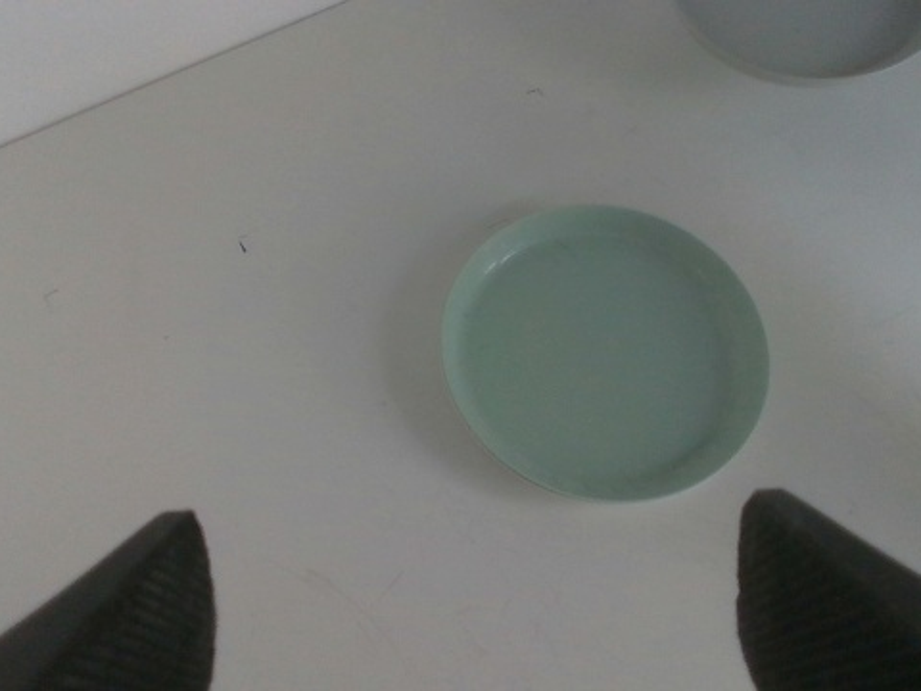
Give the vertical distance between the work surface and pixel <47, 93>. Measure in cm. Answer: It's 3.2cm up.
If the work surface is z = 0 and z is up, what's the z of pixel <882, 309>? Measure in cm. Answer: It's 0.0cm up.
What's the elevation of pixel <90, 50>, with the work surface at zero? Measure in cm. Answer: It's 5.3cm up.
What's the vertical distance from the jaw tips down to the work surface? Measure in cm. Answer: The tips are 34.2cm up.
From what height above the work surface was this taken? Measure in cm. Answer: It's 46.0cm up.
